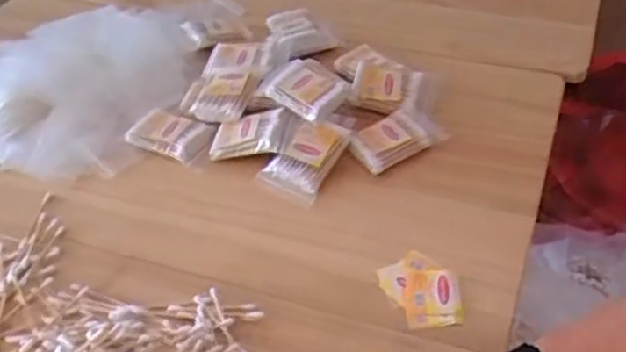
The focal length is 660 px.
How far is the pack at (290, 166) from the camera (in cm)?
65.4
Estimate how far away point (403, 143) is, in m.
0.674
